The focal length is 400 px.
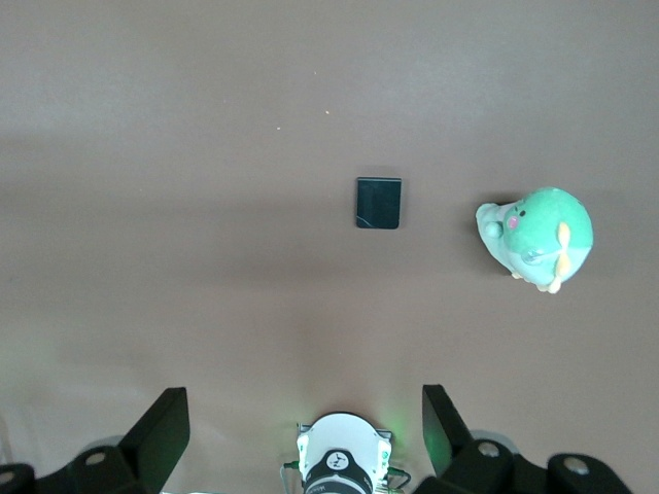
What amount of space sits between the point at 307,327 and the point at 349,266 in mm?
146

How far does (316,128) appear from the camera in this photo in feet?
2.109

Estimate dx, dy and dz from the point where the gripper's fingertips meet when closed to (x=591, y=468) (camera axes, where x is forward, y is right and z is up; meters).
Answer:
(-0.071, 0.072, 0.008)

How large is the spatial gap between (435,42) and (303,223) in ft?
1.140

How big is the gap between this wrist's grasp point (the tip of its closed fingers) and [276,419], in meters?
0.715

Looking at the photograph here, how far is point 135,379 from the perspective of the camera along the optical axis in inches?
32.47

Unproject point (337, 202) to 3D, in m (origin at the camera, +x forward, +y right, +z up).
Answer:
(0.672, 0.009, 0.078)

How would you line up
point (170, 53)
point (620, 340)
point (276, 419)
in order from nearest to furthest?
1. point (170, 53)
2. point (620, 340)
3. point (276, 419)

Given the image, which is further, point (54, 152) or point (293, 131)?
point (54, 152)

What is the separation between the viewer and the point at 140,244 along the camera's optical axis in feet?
2.414

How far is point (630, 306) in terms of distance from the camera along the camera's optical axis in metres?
0.660

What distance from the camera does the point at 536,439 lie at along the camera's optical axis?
0.752m

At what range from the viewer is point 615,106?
58.2 centimetres

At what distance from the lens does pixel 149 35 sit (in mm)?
632

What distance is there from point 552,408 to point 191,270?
0.716 m

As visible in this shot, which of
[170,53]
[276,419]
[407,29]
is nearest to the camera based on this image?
[407,29]

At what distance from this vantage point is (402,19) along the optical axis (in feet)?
1.916

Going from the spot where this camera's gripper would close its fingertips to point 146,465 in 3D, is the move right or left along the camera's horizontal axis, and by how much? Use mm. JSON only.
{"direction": "left", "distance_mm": 44}

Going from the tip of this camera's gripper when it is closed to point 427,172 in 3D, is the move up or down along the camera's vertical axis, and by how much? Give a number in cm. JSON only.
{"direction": "up", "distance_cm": 18.3}

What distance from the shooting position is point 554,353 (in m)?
0.700

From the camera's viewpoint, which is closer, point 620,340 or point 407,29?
point 407,29

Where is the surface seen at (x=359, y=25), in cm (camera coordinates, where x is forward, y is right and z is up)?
(59.3, 4.2, 33.5)

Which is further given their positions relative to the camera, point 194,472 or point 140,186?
point 194,472

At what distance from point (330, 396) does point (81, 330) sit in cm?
52.2

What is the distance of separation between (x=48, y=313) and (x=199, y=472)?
1.534ft

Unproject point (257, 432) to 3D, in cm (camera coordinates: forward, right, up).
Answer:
(82.5, -15.4, -38.3)

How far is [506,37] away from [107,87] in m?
0.638
